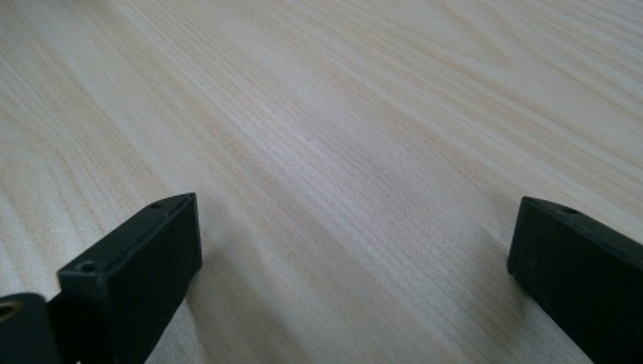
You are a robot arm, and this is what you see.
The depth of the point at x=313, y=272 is 9.7cm.
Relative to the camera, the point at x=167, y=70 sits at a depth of 13.5cm.
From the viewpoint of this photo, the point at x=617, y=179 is 11.1cm away.
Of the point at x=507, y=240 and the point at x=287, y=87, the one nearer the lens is the point at x=507, y=240.
